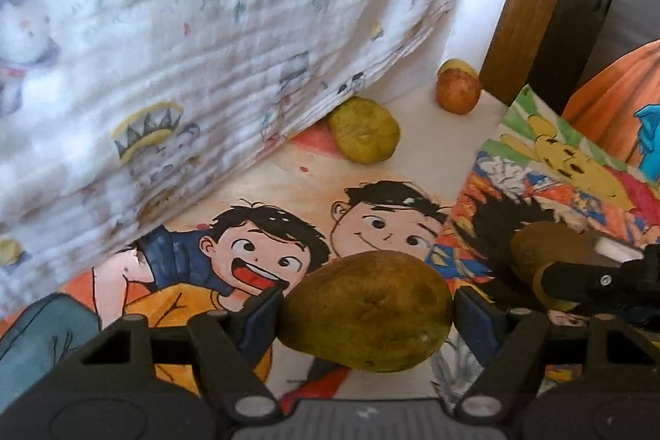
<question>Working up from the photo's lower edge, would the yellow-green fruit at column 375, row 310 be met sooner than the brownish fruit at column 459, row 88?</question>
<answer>Yes</answer>
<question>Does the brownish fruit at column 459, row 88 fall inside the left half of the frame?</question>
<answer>No</answer>
